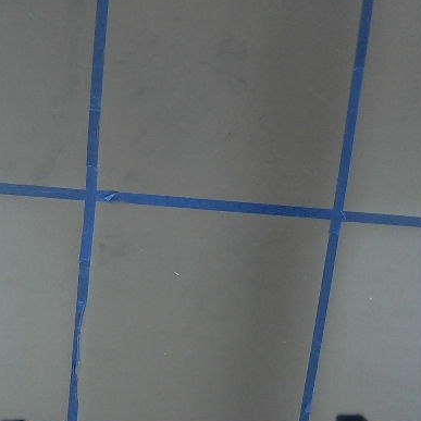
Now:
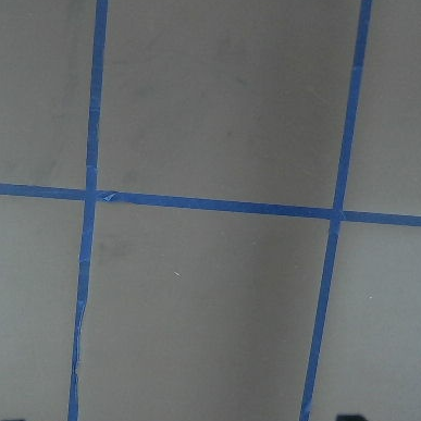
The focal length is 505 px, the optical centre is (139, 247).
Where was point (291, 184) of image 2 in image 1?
[291, 184]
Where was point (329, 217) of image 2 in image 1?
[329, 217]
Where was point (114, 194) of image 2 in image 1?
[115, 194]
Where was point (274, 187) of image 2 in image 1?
[275, 187]
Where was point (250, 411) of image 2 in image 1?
[250, 412]
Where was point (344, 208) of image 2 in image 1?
[344, 208]
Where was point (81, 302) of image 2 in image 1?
[80, 303]
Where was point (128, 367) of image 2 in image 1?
[128, 367]
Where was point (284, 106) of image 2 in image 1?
[285, 106]
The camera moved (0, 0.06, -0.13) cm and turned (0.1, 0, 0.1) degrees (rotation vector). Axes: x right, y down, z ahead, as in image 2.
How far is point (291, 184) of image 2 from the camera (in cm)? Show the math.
Same point in image 1: (291, 184)
Lens distortion: small
With the camera's turn undone = (291, 184) rotated by (-0.1, 0, -0.1) degrees = (291, 185)
Shift in y = 185 − 184 = 1 px, too small to triangulate
Depth ≈ 47.5 cm
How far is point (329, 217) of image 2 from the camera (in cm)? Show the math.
Same point in image 1: (329, 217)
Lens distortion: small
With the camera's turn undone = (329, 217) rotated by (-0.1, 0, -0.1) degrees = (329, 218)
Shift in y = 218 − 217 = 1 px, too small to triangulate
Depth ≈ 48.4 cm
